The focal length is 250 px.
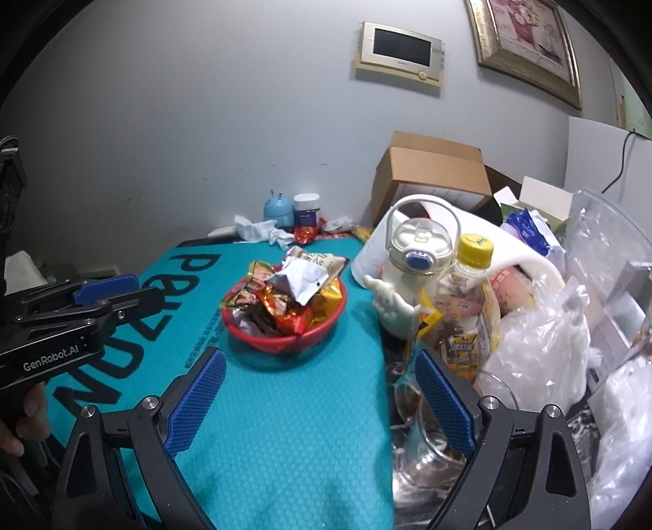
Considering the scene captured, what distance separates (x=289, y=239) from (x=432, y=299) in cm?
45.3

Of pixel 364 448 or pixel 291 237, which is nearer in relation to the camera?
pixel 364 448

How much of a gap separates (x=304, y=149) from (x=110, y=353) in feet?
2.144

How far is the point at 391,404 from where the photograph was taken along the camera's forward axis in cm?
25.3

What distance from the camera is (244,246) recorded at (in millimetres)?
631

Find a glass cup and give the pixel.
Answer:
(428, 449)

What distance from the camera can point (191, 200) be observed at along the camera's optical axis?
68.8cm

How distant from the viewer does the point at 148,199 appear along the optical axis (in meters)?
0.684

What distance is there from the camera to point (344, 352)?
32.5 centimetres

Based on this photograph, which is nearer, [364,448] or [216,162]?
[364,448]

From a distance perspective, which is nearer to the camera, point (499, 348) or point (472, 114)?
point (499, 348)

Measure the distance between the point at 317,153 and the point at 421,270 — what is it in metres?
0.488

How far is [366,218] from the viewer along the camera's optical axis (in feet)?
2.300

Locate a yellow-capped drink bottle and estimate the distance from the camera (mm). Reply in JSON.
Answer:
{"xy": [465, 302], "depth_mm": 168}

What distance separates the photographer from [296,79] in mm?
500

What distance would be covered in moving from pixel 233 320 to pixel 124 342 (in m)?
0.255

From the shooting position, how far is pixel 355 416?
0.245 m

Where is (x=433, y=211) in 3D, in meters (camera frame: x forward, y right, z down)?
(0.378, 0.187, -0.111)

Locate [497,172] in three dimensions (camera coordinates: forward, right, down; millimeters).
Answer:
(437, 409, -245)
